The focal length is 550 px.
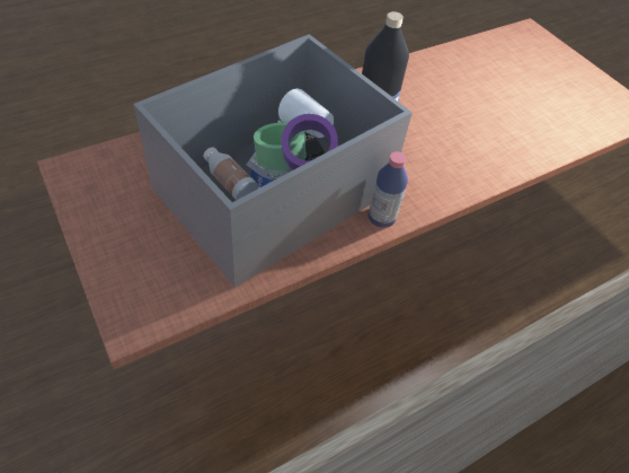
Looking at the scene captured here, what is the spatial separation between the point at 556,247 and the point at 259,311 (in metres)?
1.133

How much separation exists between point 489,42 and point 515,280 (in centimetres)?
83.9

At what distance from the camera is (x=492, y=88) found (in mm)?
1439

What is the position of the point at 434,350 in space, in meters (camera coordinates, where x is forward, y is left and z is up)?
(1.772, -0.383, -0.363)

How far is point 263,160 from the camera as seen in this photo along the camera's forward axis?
1.044m

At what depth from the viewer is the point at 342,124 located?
46.59 inches

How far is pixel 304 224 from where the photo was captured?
3.355ft

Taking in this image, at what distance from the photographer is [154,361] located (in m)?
1.673

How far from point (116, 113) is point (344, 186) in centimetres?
163.8

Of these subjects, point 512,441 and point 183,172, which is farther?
point 512,441

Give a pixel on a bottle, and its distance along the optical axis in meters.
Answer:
[229,174], 1.054 meters

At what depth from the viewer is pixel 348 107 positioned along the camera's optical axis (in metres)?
1.136

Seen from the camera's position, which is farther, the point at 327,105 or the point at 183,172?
the point at 327,105

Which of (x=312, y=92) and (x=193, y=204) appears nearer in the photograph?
(x=193, y=204)

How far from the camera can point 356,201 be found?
110.4 cm

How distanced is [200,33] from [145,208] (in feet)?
6.252

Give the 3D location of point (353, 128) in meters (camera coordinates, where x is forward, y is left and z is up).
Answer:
(1.157, -0.082, 0.228)

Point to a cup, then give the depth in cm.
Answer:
(301,105), 106.1 cm

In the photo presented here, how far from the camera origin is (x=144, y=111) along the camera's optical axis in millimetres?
954
